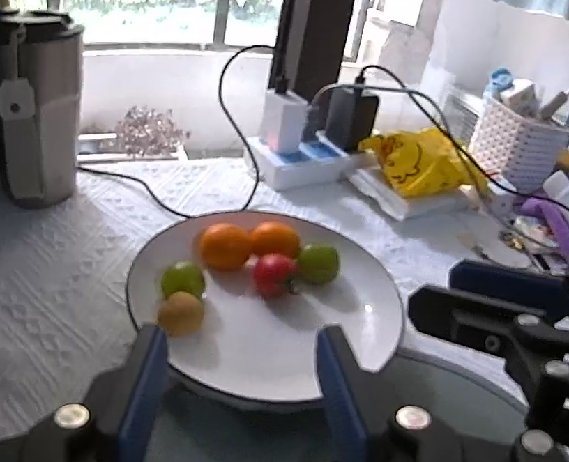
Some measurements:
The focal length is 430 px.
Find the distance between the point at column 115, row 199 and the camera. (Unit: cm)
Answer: 36.4 centimeters
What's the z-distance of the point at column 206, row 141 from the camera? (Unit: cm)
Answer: 185.2 centimeters
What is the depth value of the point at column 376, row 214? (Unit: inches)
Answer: 16.7 inches
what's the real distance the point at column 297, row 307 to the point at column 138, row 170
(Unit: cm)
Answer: 22.9 centimeters
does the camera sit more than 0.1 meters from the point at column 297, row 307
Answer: yes
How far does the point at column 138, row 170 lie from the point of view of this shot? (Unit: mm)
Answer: 412 millimeters
